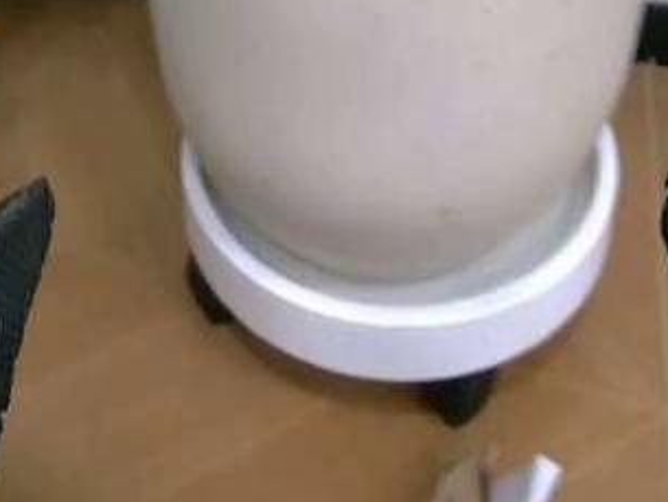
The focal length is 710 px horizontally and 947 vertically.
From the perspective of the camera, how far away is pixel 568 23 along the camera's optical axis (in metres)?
0.403

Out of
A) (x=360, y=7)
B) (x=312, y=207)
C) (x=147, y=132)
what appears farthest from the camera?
(x=147, y=132)

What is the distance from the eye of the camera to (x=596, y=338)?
638 mm

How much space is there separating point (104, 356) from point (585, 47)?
446 millimetres

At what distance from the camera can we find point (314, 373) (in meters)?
0.620

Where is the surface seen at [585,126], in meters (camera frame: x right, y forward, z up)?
(0.157, 0.454, 0.059)

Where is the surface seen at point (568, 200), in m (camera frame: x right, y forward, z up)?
(0.171, 0.535, 0.028)

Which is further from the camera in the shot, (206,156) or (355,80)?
(206,156)

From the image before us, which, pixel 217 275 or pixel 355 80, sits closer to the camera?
pixel 355 80

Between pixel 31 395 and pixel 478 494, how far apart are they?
37.8 centimetres

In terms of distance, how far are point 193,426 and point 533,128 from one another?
32.8cm

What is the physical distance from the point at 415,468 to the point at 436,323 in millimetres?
109

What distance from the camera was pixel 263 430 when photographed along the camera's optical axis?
58.7 centimetres

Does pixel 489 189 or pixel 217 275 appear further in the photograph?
pixel 217 275

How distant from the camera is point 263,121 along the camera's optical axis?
45.3 centimetres

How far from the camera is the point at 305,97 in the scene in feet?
1.398

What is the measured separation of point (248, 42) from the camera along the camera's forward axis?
428 millimetres

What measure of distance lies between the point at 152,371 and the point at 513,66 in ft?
1.239

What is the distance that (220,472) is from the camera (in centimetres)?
56.4

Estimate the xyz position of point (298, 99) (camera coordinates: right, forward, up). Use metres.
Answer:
(-0.022, 0.429, 0.069)

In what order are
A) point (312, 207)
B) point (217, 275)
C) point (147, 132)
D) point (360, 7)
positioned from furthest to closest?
point (147, 132) > point (217, 275) > point (312, 207) > point (360, 7)

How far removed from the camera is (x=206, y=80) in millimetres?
473

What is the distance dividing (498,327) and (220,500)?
231 millimetres
